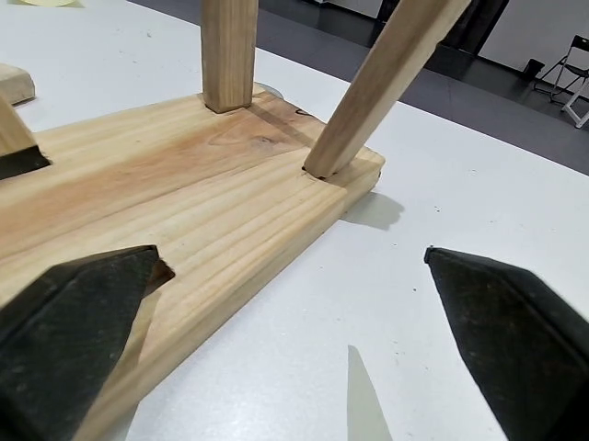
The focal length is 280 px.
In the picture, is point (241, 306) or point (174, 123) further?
point (174, 123)

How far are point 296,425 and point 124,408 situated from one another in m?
0.059

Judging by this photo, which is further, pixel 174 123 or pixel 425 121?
pixel 425 121

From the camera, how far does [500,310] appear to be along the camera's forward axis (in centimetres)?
6.3

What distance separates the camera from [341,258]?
0.164m

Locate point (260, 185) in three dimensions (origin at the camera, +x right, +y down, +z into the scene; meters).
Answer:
(-0.018, -0.028, 0.153)

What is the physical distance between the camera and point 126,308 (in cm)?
7.8

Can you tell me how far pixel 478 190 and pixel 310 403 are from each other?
24.8cm

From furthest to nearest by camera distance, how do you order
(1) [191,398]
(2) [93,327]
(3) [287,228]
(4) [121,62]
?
(4) [121,62] > (3) [287,228] > (1) [191,398] > (2) [93,327]

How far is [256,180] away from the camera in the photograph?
6.09 inches

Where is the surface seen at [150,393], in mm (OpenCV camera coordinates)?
(-50, 56, 99)

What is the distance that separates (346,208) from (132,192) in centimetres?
12.4

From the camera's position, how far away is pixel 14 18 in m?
0.302

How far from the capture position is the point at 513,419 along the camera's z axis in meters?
0.060

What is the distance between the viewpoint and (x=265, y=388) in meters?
0.109

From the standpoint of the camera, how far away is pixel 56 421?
0.179ft

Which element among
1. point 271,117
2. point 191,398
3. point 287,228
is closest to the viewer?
point 191,398

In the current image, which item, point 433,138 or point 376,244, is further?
point 433,138

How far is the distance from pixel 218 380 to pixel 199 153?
11.8 cm

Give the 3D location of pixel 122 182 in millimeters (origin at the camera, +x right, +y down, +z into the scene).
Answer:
(-82, -26, 134)

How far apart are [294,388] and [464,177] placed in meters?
0.258

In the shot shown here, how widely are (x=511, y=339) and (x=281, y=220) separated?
10.0 cm

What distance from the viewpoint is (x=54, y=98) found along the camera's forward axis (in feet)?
0.694
